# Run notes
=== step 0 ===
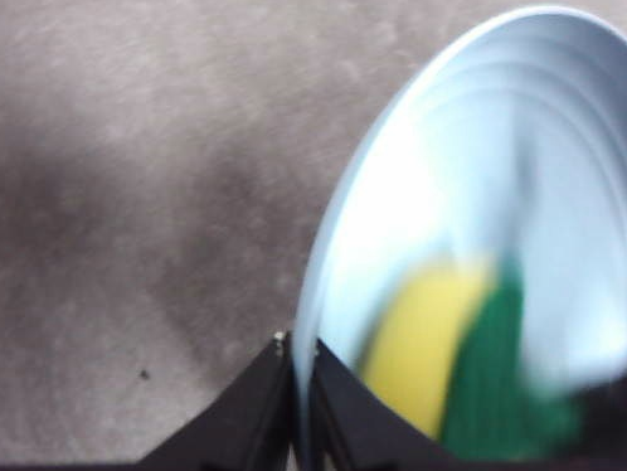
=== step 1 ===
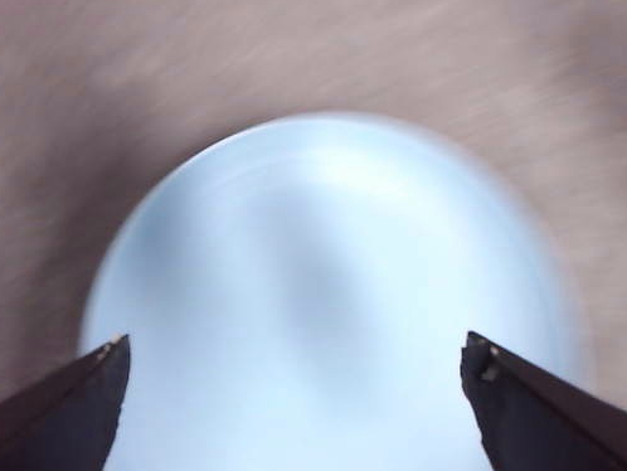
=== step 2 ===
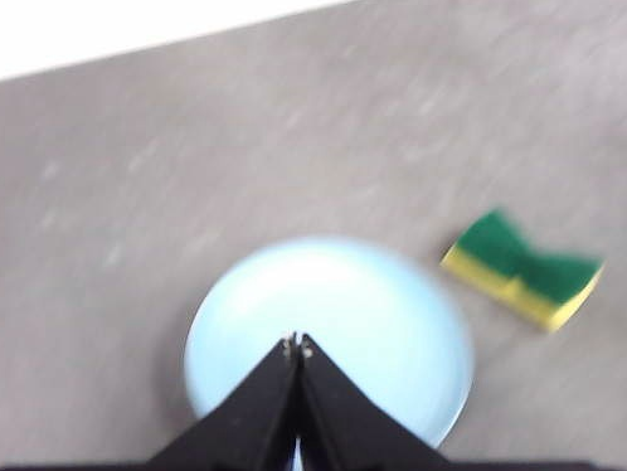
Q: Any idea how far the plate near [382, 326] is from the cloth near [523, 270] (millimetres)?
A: About 123 mm
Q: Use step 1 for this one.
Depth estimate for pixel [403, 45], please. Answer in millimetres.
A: About 318 mm
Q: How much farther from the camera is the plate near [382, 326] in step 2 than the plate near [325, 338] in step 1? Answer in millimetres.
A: 197 mm
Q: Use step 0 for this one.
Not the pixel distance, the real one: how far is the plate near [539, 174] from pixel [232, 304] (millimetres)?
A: About 131 mm
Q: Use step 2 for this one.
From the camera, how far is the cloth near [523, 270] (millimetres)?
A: About 462 mm
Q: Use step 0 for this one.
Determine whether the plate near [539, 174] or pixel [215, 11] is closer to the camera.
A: The plate near [539, 174]
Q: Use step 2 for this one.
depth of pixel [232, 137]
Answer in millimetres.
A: About 614 mm
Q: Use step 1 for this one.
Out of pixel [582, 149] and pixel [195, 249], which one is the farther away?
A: Pixel [582, 149]
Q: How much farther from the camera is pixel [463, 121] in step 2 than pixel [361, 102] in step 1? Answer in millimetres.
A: 348 mm
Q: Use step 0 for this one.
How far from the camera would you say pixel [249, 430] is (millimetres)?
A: About 88 mm
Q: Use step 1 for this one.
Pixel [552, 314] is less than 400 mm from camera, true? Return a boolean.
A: True
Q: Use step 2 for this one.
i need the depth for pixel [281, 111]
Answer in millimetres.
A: About 650 mm
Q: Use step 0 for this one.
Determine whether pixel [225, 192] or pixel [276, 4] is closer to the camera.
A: Pixel [225, 192]
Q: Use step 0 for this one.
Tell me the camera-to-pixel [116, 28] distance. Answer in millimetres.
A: About 271 mm
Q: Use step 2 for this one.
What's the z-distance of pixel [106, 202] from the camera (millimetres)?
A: About 540 mm
